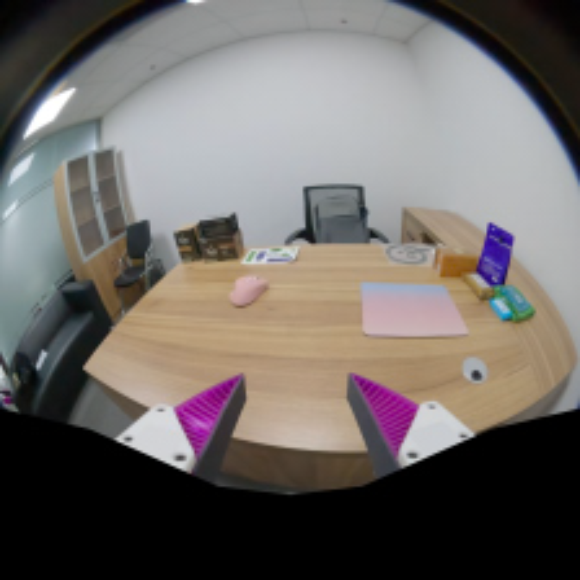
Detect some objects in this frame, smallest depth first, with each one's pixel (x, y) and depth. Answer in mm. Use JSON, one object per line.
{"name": "pink blue mouse pad", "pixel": [389, 309], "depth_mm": 498}
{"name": "orange cardboard box", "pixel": [451, 262], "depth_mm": 560}
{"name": "pink computer mouse", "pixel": [247, 288], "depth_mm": 604}
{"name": "black cardboard box", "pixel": [223, 223], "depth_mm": 796}
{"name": "black cardboard box", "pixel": [223, 247], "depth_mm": 836}
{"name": "black cardboard box", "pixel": [187, 242], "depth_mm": 861}
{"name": "wooden cabinet", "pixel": [412, 229], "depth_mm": 1272}
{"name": "black office chair", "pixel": [335, 213], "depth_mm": 1384}
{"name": "black office chair", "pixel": [138, 234], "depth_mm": 2109}

